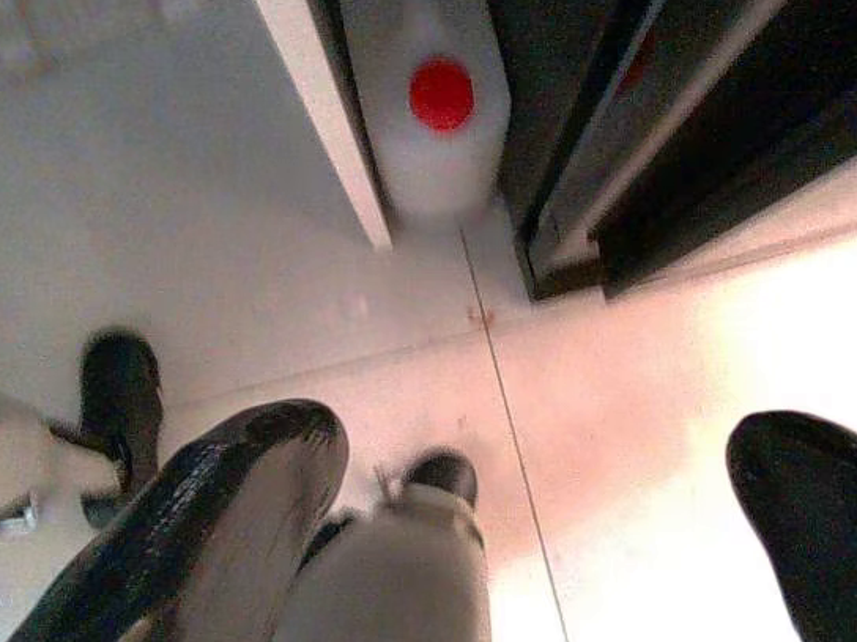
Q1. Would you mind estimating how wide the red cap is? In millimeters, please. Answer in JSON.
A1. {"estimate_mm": 41}

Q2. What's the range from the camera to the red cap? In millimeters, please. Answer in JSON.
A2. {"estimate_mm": 409}

